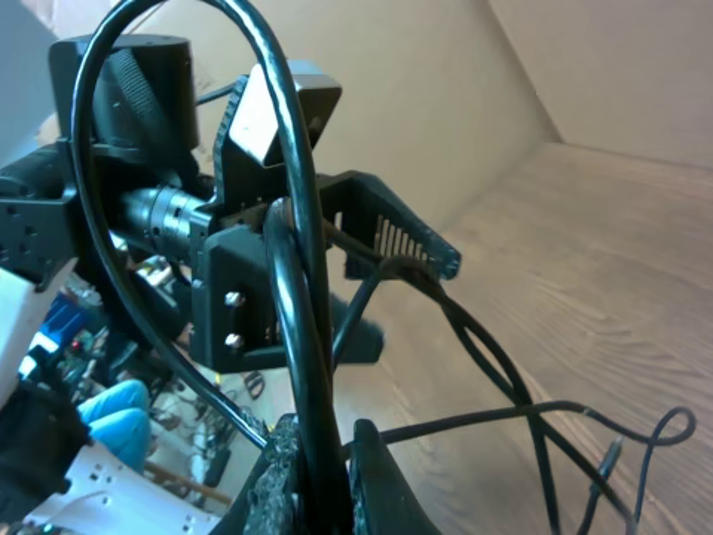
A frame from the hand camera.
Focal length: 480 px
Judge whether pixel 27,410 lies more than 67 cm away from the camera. Nope
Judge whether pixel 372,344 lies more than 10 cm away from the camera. Yep
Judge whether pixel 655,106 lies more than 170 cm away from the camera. Nope
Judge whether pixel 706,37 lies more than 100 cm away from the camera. Nope
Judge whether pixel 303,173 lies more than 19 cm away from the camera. Nope
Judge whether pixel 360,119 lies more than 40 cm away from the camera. Yep
